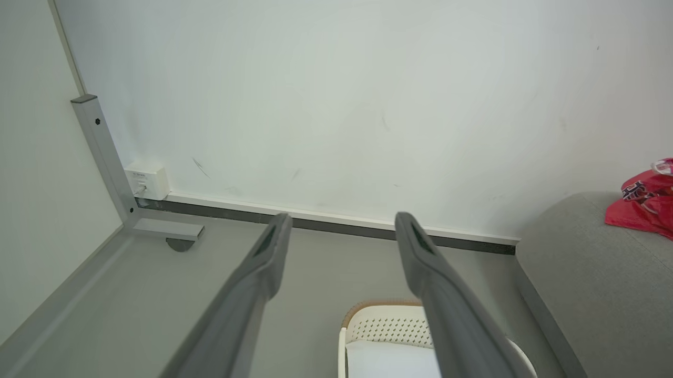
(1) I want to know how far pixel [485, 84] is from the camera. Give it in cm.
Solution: Its depth is about 55.8 cm.
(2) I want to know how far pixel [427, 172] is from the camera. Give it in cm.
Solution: Its depth is about 69.1 cm.
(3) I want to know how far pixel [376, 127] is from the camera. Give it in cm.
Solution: Its depth is about 62.5 cm.
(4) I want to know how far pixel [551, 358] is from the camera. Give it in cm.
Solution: Its depth is about 56.8 cm.
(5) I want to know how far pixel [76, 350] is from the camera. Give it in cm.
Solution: Its depth is about 46.6 cm.
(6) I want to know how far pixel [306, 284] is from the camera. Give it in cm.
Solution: Its depth is about 66.0 cm.
